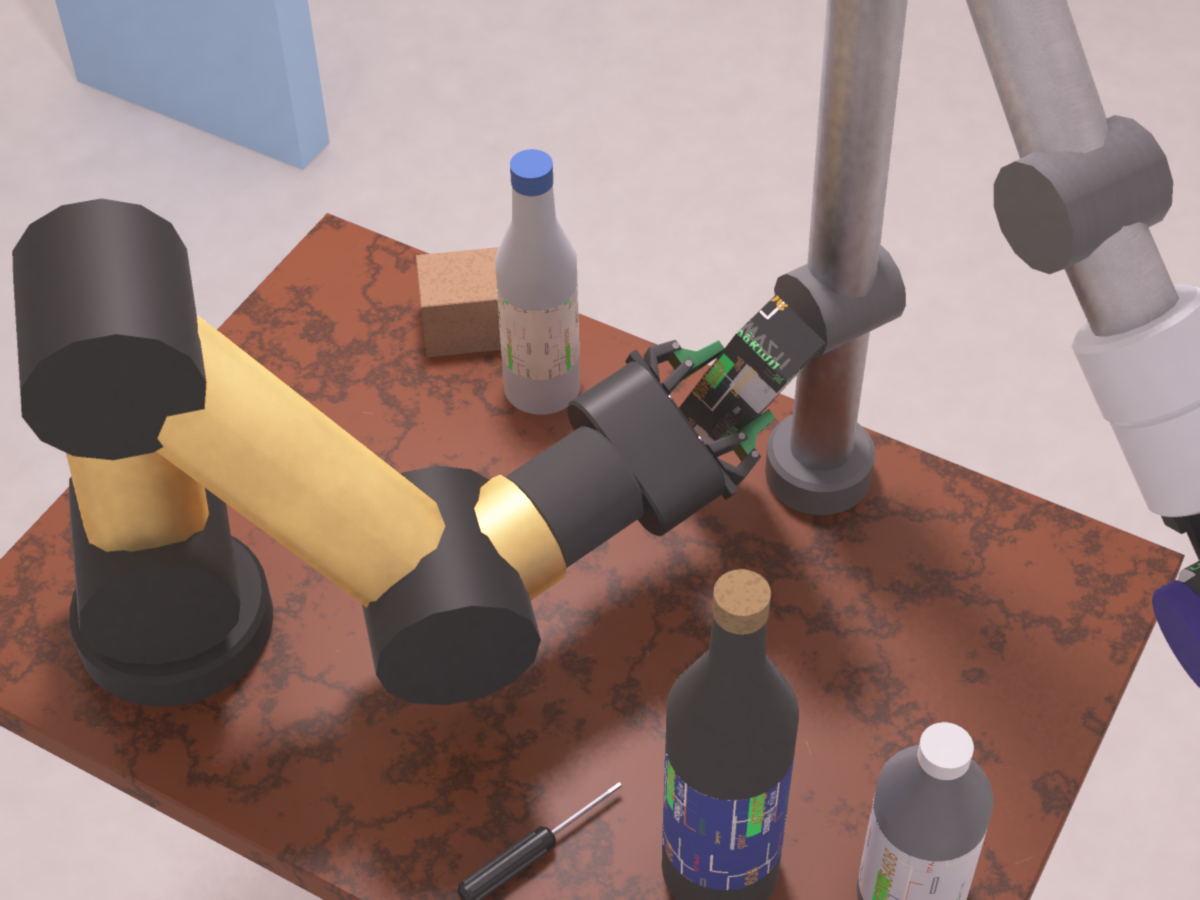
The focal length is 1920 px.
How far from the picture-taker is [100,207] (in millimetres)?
1129

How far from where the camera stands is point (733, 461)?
146.0 centimetres

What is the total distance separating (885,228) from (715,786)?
1980mm

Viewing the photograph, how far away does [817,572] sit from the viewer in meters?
1.392

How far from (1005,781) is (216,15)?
2026 millimetres

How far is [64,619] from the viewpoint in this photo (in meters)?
1.371

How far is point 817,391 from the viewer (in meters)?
1.345

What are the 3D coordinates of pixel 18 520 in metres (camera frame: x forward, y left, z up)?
(2.611, 0.790, -0.096)

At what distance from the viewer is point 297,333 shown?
1.550 meters

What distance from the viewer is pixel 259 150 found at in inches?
121.24

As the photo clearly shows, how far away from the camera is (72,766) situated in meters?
2.363

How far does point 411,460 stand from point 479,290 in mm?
145

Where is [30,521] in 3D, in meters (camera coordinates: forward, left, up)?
(2.610, 0.774, -0.097)

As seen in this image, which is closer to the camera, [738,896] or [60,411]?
[60,411]

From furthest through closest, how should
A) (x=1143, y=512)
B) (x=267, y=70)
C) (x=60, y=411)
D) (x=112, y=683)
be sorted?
(x=267, y=70)
(x=1143, y=512)
(x=112, y=683)
(x=60, y=411)

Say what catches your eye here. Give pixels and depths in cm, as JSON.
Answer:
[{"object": "bottle", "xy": [926, 821], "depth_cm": 110.5}, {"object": "box", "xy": [751, 371], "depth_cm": 124.0}]

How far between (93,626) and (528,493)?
0.298m

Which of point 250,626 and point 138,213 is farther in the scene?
point 250,626
